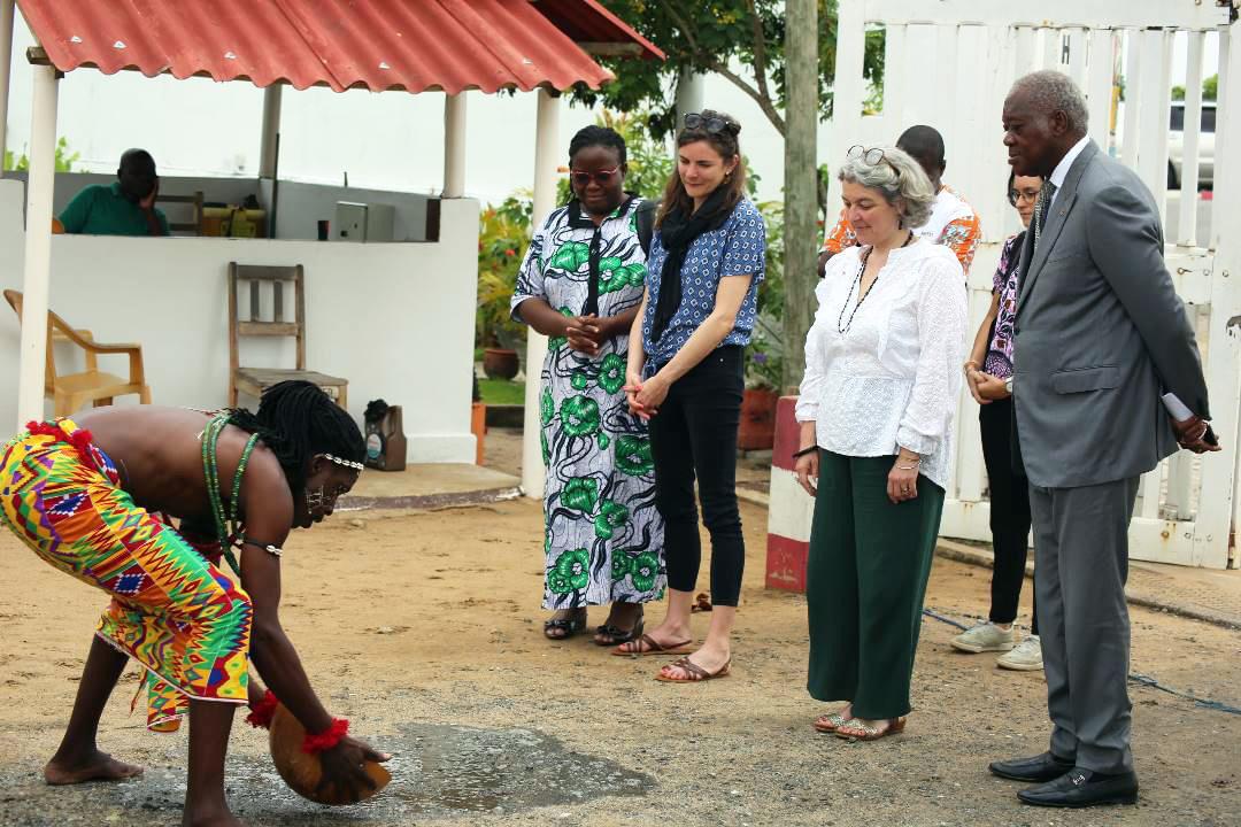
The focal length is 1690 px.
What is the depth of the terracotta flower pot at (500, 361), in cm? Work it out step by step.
Opposite edges: (482, 363), (519, 363)
True size ≈ 32.4 cm
Apparent size = 519 - 482 = 37 px
Distance from the camera = focal length · true size / apparent size = 1690 · 32.4 / 37 = 1479.9 cm
